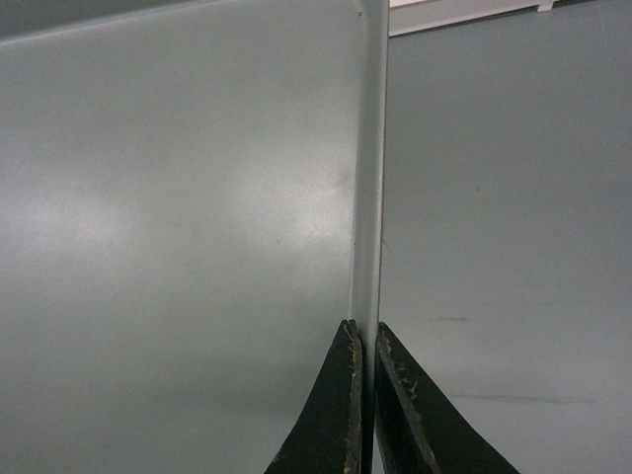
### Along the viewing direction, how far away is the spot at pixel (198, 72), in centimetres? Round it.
14 centimetres

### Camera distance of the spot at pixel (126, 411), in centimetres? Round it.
12 centimetres

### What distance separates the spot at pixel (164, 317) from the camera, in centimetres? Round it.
12 centimetres

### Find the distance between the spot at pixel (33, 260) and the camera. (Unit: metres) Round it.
0.14 metres

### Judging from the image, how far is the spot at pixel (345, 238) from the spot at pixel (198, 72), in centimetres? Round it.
8 centimetres

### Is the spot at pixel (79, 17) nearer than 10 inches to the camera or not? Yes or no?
yes

